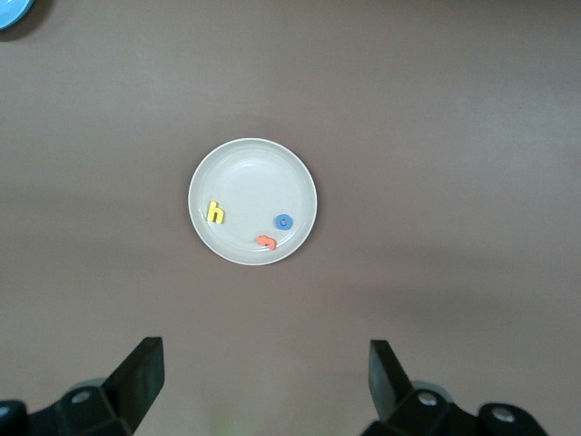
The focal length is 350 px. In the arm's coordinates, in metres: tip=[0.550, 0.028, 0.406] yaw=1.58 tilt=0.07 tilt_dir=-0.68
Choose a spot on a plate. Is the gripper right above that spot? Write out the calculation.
Plate: at (252, 193)
Where the gripper would land: (294, 214)
Offset right in the image ~ -0.066 m
Offset up in the image ~ 0.035 m
Image right, in the arm's axes = (cos(yaw), sin(yaw)) = (cos(1.58), sin(1.58)) = (-0.009, 1.000)
Image up, in the arm's axes = (-sin(yaw), cos(yaw)) = (-1.000, -0.009)
Move = offset right * image right + offset up * image up = -0.066 * (-0.009, 1.000) + 0.035 * (-1.000, -0.009) = (-0.034, -0.066) m
New position = tip + move = (0.550, 0.028) + (-0.034, -0.066) = (0.516, -0.038) m
Length of the move = sqrt((-0.034)**2 + (-0.066)**2) = 0.074 m
Lined up (within 0.02 m)? 0.074 >= 0.02, so no
